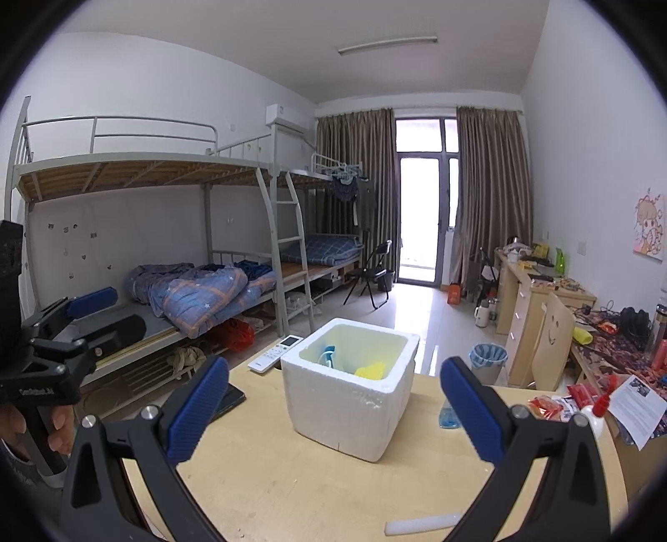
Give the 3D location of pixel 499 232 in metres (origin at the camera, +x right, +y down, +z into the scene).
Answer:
(2.235, -0.691, 2.889)

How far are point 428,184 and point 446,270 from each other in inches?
51.55

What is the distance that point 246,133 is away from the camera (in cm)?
261.3

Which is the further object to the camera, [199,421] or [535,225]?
[535,225]

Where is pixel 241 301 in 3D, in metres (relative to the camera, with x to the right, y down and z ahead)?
(-0.637, 0.122, 1.679)

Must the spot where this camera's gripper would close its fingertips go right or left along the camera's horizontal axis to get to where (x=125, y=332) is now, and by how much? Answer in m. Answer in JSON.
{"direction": "left", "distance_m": 0.122}

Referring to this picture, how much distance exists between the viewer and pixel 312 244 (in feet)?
11.579

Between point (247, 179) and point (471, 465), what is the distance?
2.738m

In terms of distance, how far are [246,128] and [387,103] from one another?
7.077 feet

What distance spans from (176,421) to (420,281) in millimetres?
3906

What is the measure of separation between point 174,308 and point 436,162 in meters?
3.672

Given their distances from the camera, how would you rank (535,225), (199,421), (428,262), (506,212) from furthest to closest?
(428,262)
(506,212)
(535,225)
(199,421)

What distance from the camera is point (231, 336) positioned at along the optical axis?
182.2cm

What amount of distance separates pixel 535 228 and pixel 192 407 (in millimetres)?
3645

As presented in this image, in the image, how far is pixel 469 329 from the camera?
2.301m

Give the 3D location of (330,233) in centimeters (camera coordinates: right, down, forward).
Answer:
(-5.7, -81.0, 408.1)

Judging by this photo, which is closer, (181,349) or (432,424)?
(432,424)

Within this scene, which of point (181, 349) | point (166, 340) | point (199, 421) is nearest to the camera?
point (199, 421)

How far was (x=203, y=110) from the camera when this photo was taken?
6.602 feet

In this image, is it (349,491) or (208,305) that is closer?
(349,491)

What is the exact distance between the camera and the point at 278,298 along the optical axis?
2125mm

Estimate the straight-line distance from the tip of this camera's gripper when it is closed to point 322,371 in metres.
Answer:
0.214

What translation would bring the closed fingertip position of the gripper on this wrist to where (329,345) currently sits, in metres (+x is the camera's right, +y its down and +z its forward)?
(-0.010, 0.073, 0.320)

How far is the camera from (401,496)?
10.28 inches

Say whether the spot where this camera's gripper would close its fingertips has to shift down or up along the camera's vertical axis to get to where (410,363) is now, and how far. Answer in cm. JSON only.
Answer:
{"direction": "down", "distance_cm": 8.5}

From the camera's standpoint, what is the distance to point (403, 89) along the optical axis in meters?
2.909

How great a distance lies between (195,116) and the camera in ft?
6.422
